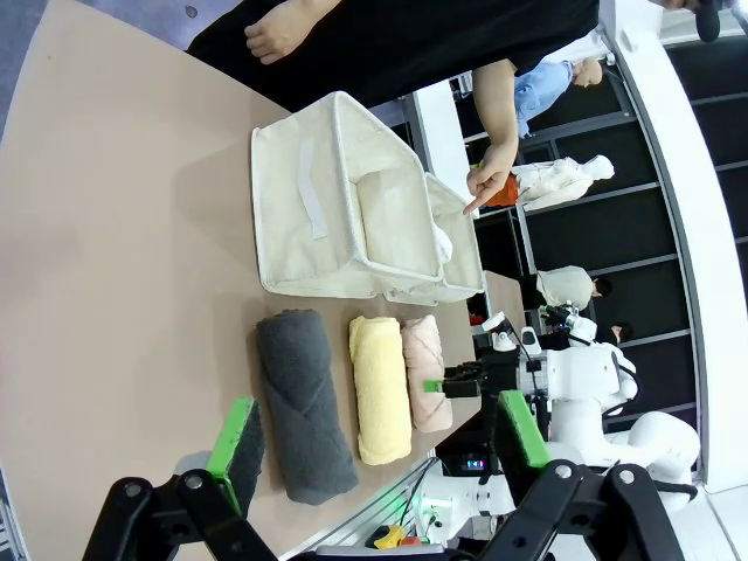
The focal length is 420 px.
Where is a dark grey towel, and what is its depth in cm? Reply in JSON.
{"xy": [316, 458], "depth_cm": 40.8}
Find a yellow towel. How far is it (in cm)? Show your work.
Position in the image: (375, 341)
Endpoints: (374, 319), (387, 462)
Apparent size = √((387 - 374)² + (462 - 319)²) = 144 px
Actual size ≈ 20.6 cm
Distance = focal length · actual size / apparent size = 420 · 20.6 / 144 = 60.1 cm
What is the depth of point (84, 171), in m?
0.30
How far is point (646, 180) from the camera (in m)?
3.82
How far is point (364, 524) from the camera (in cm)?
80.8
